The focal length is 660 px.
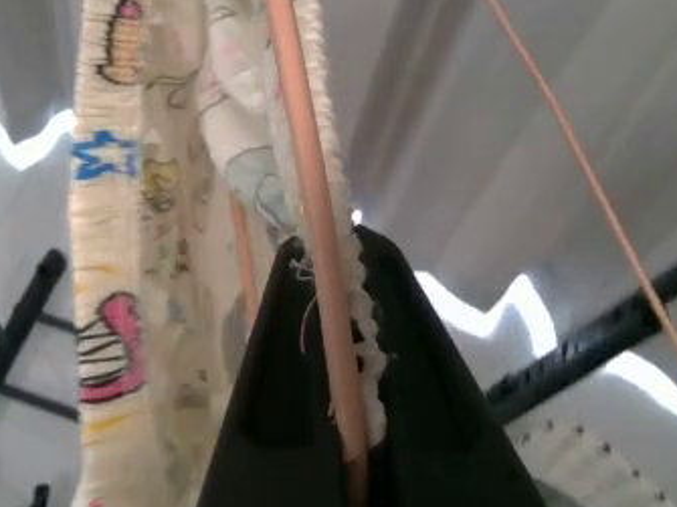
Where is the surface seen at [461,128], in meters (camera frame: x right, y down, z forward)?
(0.168, -0.173, 0.923)

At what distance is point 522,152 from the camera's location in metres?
0.92

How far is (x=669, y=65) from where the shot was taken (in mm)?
752

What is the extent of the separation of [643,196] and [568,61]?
0.779 ft

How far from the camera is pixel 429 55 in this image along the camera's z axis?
0.85 metres

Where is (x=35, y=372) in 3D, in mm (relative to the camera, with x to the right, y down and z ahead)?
(-521, 205, 1071)

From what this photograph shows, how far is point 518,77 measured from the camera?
832 mm

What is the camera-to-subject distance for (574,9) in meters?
0.74

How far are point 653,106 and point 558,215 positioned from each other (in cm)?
22.9

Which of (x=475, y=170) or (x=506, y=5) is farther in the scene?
(x=475, y=170)

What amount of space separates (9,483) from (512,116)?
3.063 ft

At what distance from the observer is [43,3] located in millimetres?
988

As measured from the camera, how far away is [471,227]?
1.07 m

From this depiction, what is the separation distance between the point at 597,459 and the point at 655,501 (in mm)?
74

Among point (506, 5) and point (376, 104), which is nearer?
point (506, 5)

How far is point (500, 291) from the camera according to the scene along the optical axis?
3.848 ft

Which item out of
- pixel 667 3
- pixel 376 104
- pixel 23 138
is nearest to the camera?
pixel 667 3

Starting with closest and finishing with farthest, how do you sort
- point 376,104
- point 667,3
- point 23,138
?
point 667,3 < point 376,104 < point 23,138

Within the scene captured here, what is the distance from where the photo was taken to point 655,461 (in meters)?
1.24

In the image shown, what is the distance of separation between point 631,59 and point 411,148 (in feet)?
1.05

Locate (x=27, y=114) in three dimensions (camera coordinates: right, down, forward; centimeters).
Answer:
(-58.5, -26.3, 117.6)

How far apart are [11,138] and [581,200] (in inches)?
39.95
